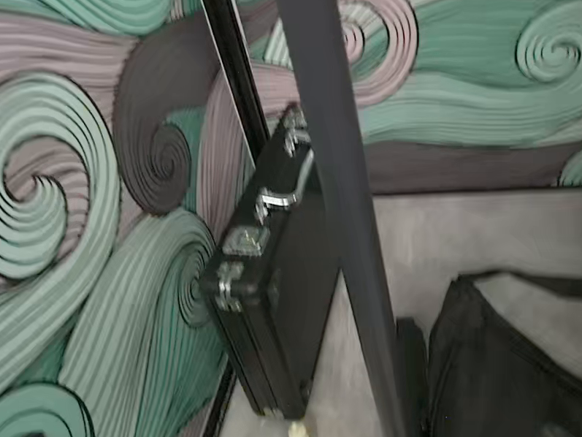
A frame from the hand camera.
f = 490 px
Q1. What's the distance to pixel column 135, row 213 from the camera position?
[A] 50.5 centimeters
[B] 31.0 centimeters
[C] 82.1 centimeters
A1. A

Q2. Report the depth value at pixel column 347, row 428.
[A] 54.1 centimeters
[B] 109.9 centimeters
[C] 26.7 centimeters
A2. A

Q3. Between pixel column 135, row 213 and pixel column 9, row 129, what's the distance?
[A] 16.6 centimeters
[B] 10.6 centimeters
A3. A

Q4. Please tell me the depth of pixel column 177, row 417 as seen from the camera.
[A] 95.4 centimeters
[B] 57.5 centimeters
A4. B

Q5. Pick the farther one: pixel column 9, row 129 or pixel column 420, row 28.
[A] pixel column 420, row 28
[B] pixel column 9, row 129
A5. A

